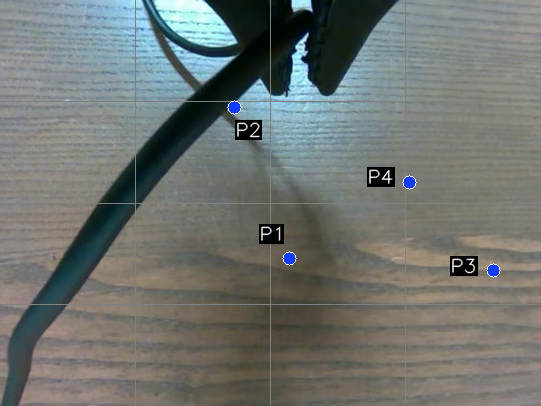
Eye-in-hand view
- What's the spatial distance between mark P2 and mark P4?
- About 4.1 inches.
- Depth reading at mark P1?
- About 7.8 inches.
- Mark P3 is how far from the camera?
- About 7.9 inches.
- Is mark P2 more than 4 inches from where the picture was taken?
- Yes.
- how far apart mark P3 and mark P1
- About 4.7 inches.
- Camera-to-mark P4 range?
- About 7.9 inches.
